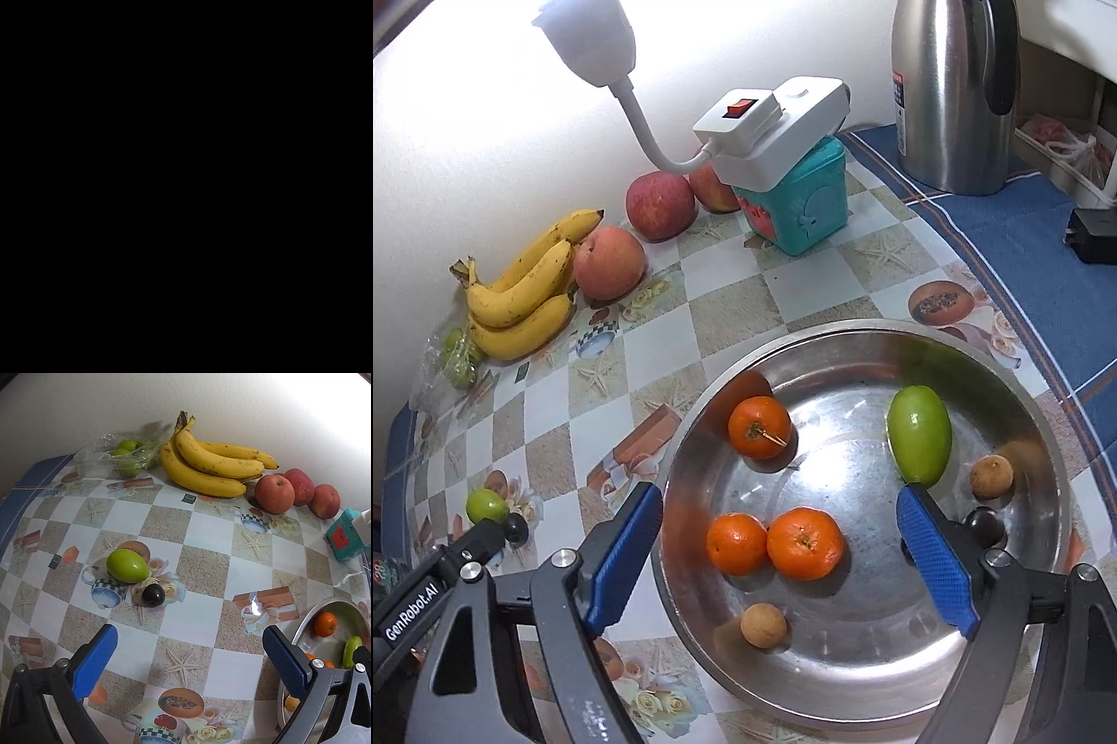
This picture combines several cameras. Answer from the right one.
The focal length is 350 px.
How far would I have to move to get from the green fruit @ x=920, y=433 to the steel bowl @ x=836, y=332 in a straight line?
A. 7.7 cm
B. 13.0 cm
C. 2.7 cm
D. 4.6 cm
A
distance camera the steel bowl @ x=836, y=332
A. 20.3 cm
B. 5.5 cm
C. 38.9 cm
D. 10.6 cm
A
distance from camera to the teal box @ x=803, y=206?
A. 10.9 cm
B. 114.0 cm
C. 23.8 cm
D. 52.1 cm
C
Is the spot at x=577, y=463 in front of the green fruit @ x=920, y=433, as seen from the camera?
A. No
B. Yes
A
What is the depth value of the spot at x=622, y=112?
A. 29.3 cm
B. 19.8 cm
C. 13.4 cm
A
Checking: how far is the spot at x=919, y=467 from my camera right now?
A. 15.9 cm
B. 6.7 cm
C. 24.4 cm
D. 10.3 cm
A
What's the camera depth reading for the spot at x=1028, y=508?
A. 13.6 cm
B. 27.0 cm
A
